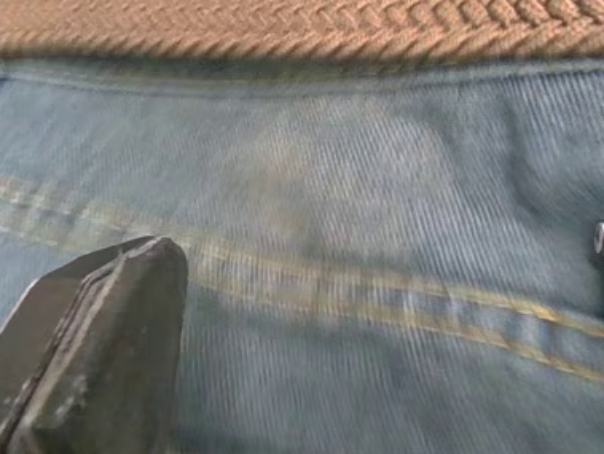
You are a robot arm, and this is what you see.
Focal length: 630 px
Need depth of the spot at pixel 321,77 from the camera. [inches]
4.5
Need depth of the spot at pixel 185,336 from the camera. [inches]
4.5
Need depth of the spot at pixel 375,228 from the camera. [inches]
4.1
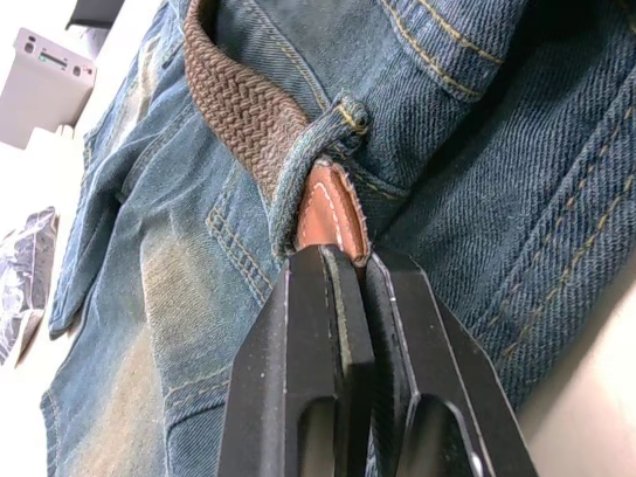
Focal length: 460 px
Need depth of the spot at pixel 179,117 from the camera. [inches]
10.9
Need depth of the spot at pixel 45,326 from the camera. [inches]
18.2
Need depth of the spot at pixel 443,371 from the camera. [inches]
2.4
